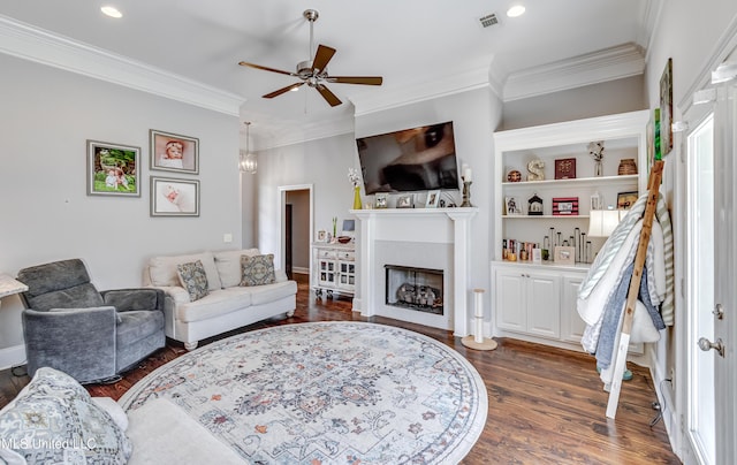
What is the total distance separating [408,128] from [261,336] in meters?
3.12

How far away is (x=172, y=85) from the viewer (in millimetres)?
4309

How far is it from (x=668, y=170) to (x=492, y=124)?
1923 mm

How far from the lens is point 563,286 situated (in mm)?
3551

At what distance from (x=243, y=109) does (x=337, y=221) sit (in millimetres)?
2406

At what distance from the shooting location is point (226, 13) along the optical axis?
116 inches

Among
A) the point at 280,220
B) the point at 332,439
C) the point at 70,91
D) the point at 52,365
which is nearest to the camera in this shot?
the point at 332,439

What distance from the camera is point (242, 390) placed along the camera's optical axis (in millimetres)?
2689

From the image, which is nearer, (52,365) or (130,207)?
(52,365)

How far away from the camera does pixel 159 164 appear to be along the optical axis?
14.0 feet

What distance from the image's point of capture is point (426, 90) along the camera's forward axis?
14.2 feet

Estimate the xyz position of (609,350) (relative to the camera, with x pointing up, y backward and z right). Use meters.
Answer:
(-0.83, -2.44, 1.70)

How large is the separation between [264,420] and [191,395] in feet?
2.40

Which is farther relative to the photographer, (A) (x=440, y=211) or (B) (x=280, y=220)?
(B) (x=280, y=220)

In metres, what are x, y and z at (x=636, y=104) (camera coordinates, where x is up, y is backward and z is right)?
(1.35, -3.65, 2.82)

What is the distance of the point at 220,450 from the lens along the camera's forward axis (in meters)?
1.32

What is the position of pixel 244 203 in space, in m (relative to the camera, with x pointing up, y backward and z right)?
(0.65, -7.68, -2.75)

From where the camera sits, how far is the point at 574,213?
3861mm

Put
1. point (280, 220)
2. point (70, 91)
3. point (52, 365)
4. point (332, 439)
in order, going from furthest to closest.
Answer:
point (280, 220) > point (70, 91) > point (52, 365) > point (332, 439)

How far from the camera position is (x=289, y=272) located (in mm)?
7848

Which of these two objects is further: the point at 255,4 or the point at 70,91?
the point at 70,91

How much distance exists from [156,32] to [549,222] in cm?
458

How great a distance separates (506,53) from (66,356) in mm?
4861
